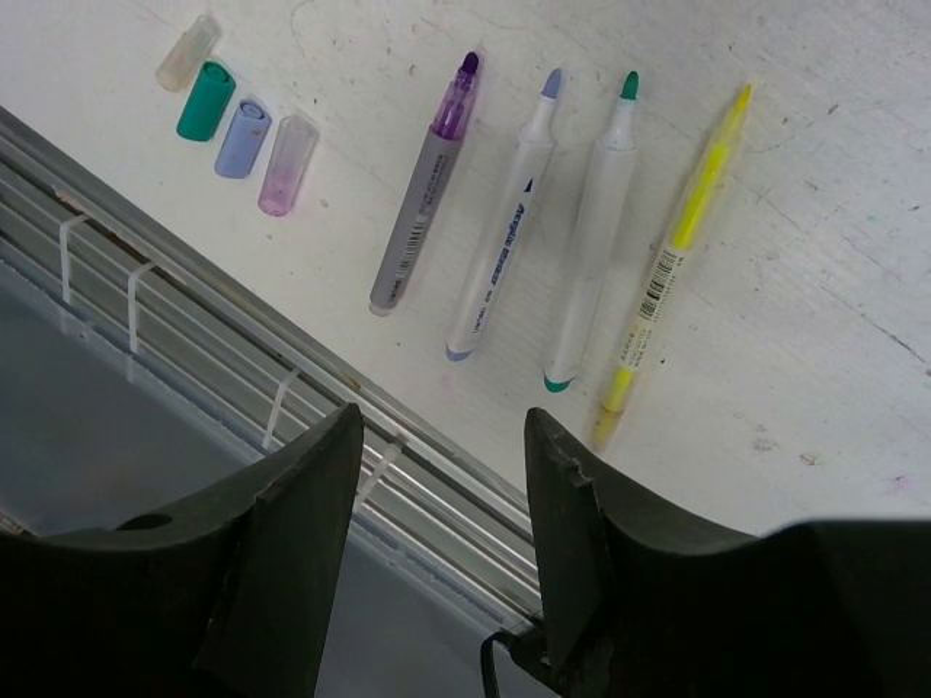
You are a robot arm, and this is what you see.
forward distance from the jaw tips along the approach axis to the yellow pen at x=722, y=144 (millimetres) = 62
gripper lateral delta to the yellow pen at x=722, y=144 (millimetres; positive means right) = 76
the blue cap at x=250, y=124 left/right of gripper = left
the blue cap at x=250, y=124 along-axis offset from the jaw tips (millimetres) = 118
